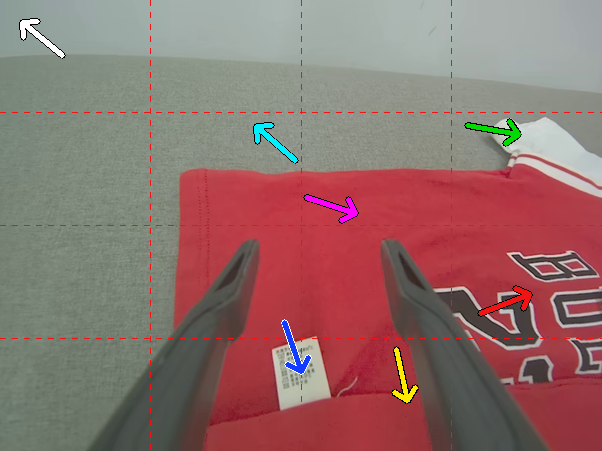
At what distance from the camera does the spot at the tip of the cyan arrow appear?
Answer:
26.4 centimetres
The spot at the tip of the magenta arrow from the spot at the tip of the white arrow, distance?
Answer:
56.3 centimetres
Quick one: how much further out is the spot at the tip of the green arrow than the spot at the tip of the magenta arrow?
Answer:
5.1 centimetres
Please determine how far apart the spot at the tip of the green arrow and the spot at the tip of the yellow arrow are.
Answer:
25.5 centimetres
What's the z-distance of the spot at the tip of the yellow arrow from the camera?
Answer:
15.1 centimetres
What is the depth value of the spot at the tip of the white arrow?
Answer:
42.2 centimetres
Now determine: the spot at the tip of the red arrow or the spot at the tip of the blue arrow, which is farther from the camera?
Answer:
the spot at the tip of the red arrow
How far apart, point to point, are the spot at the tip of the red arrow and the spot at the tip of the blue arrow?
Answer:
15.9 centimetres
